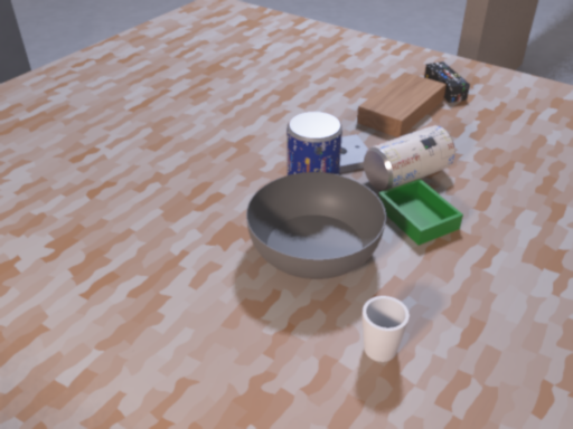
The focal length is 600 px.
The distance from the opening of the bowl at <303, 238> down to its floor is 0.054 m.
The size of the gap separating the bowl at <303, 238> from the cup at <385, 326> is 0.063 m.
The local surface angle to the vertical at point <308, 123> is 90 deg.
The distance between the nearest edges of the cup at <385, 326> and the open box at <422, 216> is 0.156 m.
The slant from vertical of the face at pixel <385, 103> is 90 deg.
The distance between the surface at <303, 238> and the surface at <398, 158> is 0.179 m.
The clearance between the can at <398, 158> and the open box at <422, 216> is 0.005 m.
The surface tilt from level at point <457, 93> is 89 deg.
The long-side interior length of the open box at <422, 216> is 0.082 m.
